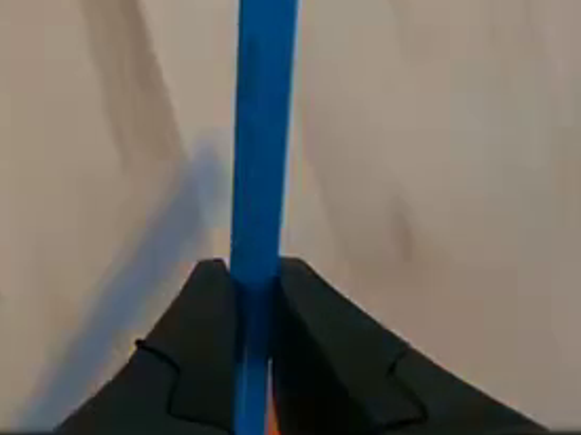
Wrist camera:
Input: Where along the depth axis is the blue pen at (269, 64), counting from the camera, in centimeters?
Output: About 8.7 cm.
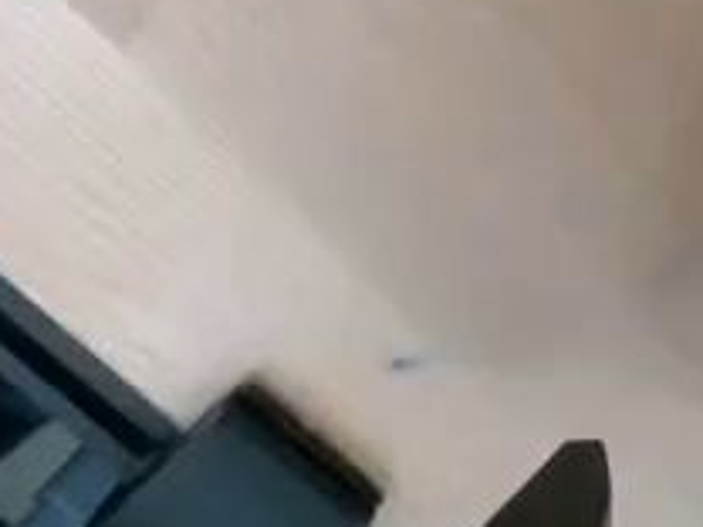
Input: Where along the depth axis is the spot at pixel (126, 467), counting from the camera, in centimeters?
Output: About 16.6 cm.
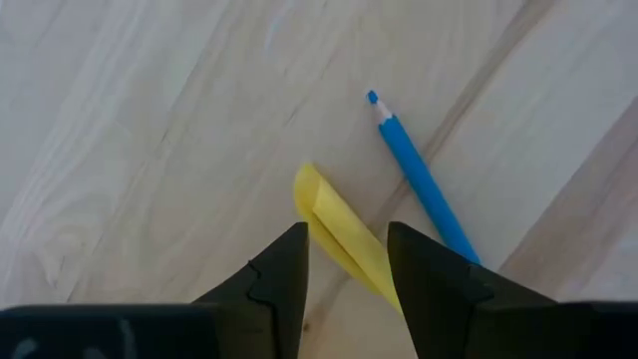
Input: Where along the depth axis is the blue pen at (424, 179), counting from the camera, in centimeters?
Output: About 11.5 cm.
